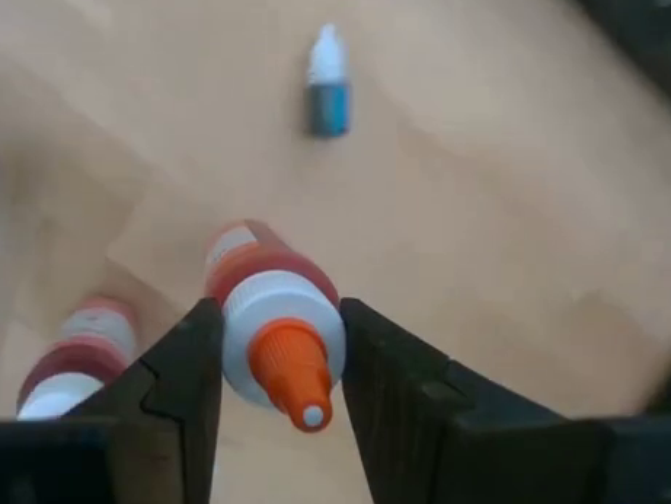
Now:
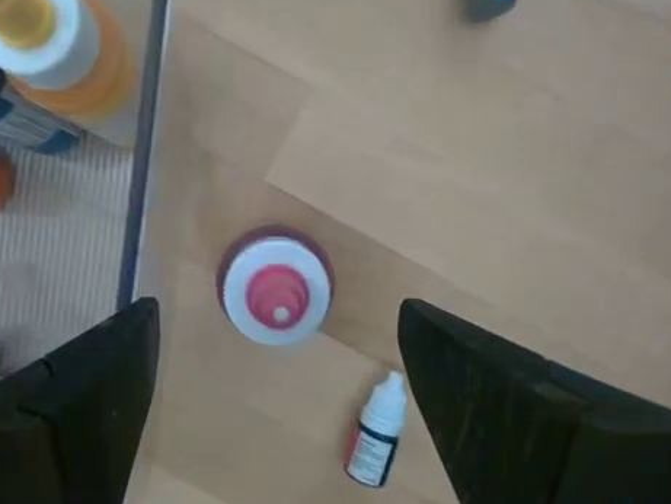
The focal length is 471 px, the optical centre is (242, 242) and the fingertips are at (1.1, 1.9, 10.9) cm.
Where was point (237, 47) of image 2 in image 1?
[90, 120]
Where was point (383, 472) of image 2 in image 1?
out of view
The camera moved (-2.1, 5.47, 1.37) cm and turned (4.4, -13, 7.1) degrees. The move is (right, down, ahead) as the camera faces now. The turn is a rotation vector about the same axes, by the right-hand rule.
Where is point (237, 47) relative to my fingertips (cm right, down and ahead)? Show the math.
In image 1: (90, 120)
Lens distortion: small
With the camera's turn undone = (90, 120) rotated by (-4.4, 13, -7.1) degrees = (192, 175)
Shift in y = 175 − 47 = 128 px
Pixels from centre = 175 − 242 = -67 px
Depth = (focal length × move down − pixels from centre × move ahead) ÷ shift = (471 × 5.47 − (-67) × 1.37) ÷ 128 = (2576.37 − (-91.79)) ÷ 128 = 2668.16 ÷ 128 = 20.8 cm
Right of the camera = (x − centre x) × depth ÷ focal length = (237 − 242) × 20.8 ÷ 471 = -0.2 cm
Down from the camera = (y − centre y) × depth ÷ focal length = (47 − 242) × 20.8 ÷ 471 = -8.6 cm
From the fingertips = (right, down, depth) − fingertips = (-0.2, -8.6, 20.8) − (1.1, 1.9, 10.9) = (-1.3, -10.5, 9.9) cm
Between the fingers? no
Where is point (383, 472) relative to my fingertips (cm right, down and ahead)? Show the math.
In image 1: out of view, so can't triangulate
Depth ≈ 20.1 cm
Right of the camera = (x − centre x) × depth ÷ focal length = (383 − 242) × 20.1 ÷ 471 = 6.0 cm
Down from the camera = (y − centre y) × depth ÷ focal length = (472 − 242) × 20.1 ÷ 471 = 9.8 cm
From the fingertips = (right, down, depth) − fingertips = (6.0, 9.8, 20.1) − (1.1, 1.9, 10.9) = (4.9, 7.9, 9.2) cm
Between the fingers? no
